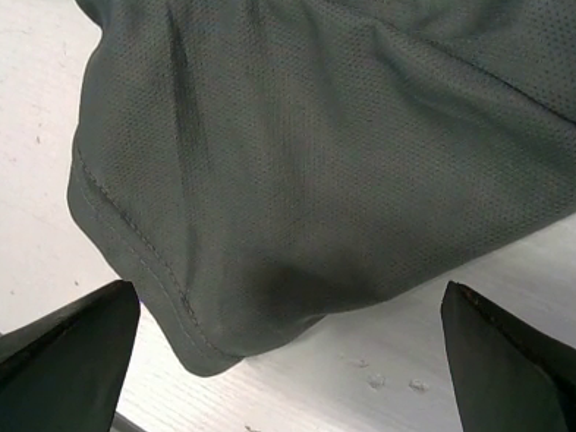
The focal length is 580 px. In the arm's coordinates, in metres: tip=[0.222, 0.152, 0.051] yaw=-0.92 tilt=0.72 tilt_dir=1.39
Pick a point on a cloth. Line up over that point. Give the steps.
Cloth: pixel (361, 75)
Where the gripper would land: (360, 241)
Error right in the picture ~ -0.001 m
Error up in the picture ~ 0.051 m
Picture right, in the arm's axes = (cos(yaw), sin(yaw)) = (cos(-0.92), sin(-0.92)) = (0.606, -0.796)
Picture up, in the arm's axes = (-sin(yaw), cos(yaw)) = (0.796, 0.606)
Move = error right * picture right + error up * picture up = -0.001 * (0.606, -0.796) + 0.051 * (0.796, 0.606) = (0.040, 0.032) m
Target = tip + move = (0.222, 0.152) + (0.040, 0.032) = (0.262, 0.184) m
Distance to move = sqrt(0.040**2 + 0.032**2) = 0.051 m
Lined up already (within 0.02 m)? 0.051 >= 0.02, so no
